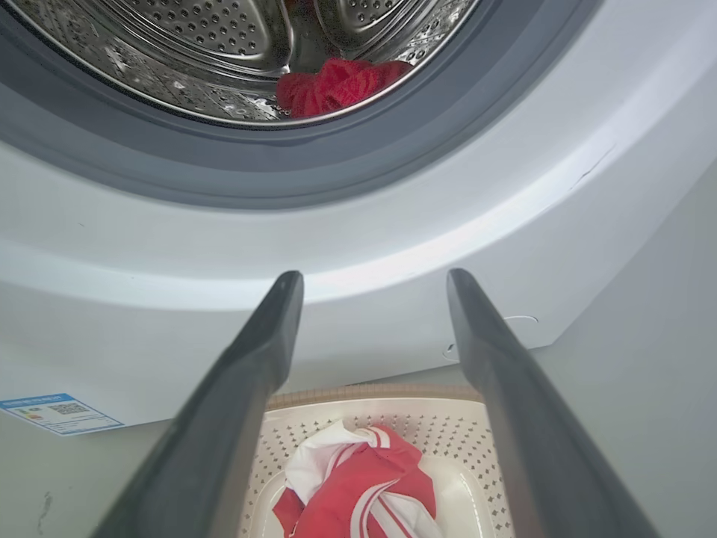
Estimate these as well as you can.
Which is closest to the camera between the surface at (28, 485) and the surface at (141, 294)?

Should be the surface at (141, 294).

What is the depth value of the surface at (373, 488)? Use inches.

The surface at (373, 488) sits about 13.5in away.

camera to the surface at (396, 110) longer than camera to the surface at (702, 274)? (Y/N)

N

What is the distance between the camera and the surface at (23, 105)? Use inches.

Roughly 6.8in.

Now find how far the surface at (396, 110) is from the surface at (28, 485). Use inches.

22.2in

